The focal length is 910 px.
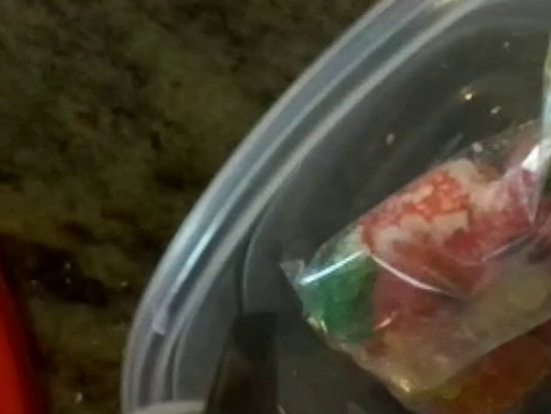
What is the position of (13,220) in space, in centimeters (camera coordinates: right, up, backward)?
(-7.2, -0.4, -25.7)

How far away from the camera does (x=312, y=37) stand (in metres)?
0.237

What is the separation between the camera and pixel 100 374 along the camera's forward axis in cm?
27.3

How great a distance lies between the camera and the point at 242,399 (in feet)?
0.417

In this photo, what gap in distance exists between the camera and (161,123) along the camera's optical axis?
0.246m

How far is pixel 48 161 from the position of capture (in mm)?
251

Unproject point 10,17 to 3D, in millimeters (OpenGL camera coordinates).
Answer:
(-66, 47, -239)

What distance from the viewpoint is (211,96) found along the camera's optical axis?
0.243 metres

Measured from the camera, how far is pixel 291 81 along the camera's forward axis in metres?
0.241

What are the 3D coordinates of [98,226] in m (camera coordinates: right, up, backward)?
(-0.049, -0.006, -0.257)

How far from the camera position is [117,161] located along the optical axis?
0.822ft

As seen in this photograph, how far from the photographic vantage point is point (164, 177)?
252mm
